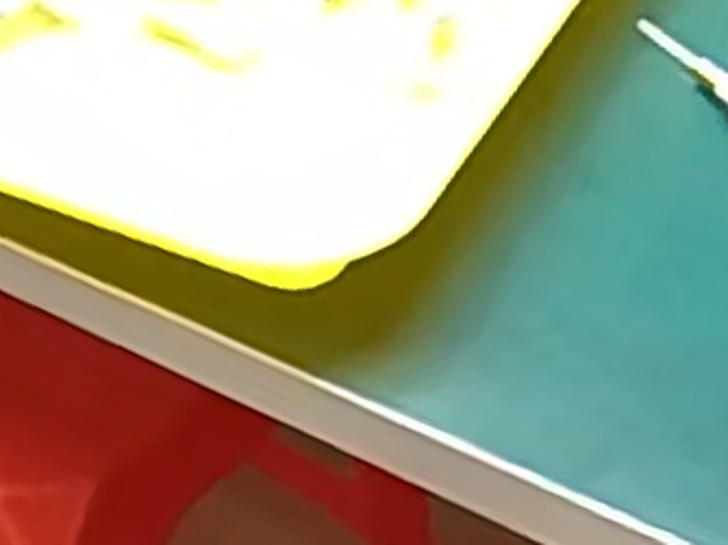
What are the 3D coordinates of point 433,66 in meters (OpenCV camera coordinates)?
(0.020, -0.060, 0.414)

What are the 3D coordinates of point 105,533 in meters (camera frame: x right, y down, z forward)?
(-0.123, 0.125, 0.676)

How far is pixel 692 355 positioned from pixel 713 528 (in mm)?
48

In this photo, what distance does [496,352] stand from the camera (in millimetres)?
342

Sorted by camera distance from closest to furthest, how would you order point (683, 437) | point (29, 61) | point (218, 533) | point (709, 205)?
point (683, 437)
point (709, 205)
point (29, 61)
point (218, 533)

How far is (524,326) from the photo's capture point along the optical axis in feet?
1.142

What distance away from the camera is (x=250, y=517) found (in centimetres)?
87.2

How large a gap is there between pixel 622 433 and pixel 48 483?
40.1 cm

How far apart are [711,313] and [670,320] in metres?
0.010

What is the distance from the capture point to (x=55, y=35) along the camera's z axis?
0.442 meters

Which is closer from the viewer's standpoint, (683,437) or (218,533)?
(683,437)

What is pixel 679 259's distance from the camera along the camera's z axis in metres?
0.367

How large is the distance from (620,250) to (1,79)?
7.63 inches

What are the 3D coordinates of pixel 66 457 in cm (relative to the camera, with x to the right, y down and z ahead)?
(-14.0, 8.7, 66.2)

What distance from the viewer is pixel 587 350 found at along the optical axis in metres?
0.343

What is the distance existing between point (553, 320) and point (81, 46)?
18.1cm

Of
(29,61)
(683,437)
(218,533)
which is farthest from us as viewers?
(218,533)

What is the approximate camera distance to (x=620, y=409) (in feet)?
1.083

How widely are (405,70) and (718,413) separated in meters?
0.144

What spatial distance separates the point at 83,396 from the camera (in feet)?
2.174

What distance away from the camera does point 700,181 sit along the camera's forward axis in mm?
391

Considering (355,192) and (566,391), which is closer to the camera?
(566,391)

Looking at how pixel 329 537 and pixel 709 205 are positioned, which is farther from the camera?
pixel 329 537
